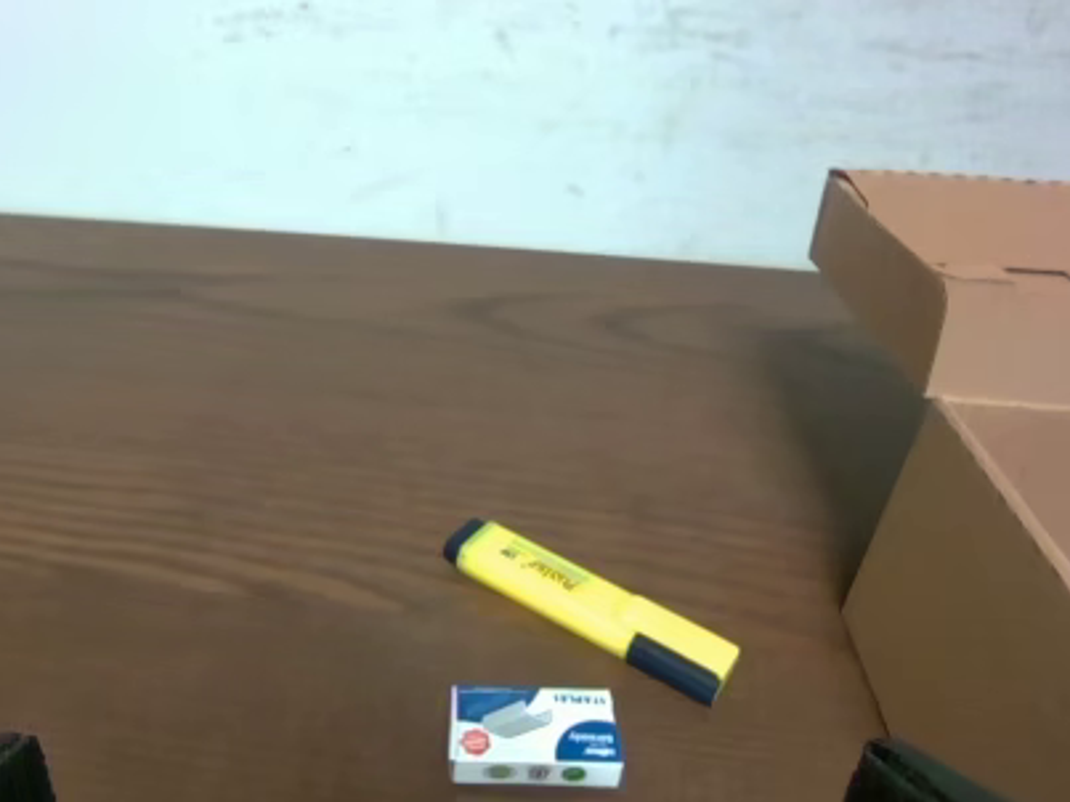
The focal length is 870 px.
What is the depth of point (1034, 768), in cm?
21.7
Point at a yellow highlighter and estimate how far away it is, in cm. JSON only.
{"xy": [657, 638], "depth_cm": 30.3}
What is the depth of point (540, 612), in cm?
32.5
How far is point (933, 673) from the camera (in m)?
0.266
